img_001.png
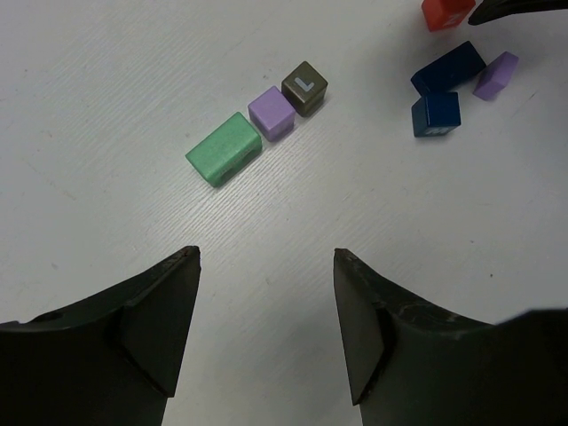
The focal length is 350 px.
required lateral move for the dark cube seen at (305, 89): Right.
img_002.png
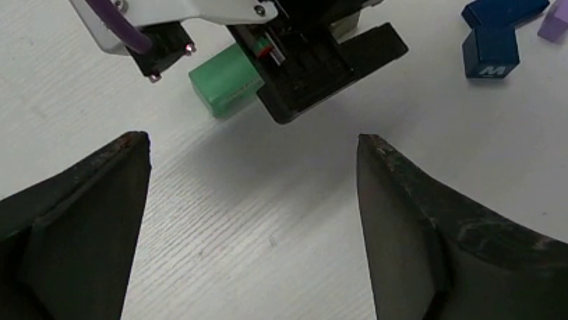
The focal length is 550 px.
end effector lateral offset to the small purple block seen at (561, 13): 8.5 inches to the right.
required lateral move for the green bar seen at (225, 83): Left.
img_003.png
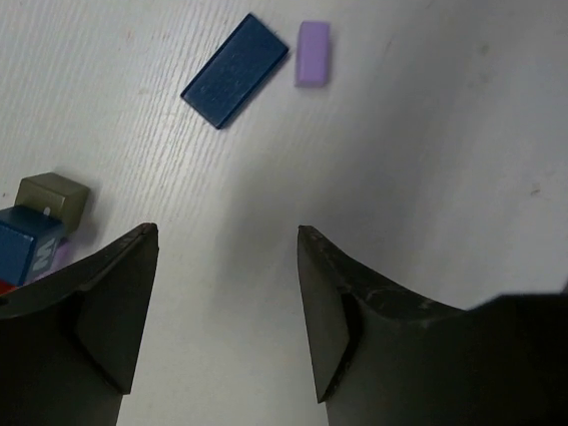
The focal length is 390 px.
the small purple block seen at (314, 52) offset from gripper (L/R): 1.7 inches to the right.
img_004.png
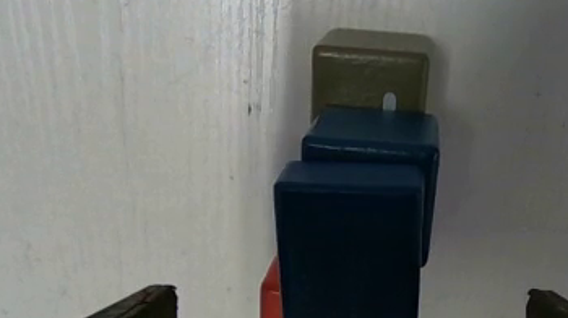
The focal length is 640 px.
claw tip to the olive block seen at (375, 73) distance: 2.3 inches.
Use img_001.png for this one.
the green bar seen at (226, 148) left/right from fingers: 1.5 inches to the left.
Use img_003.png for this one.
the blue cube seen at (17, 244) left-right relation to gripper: Left.
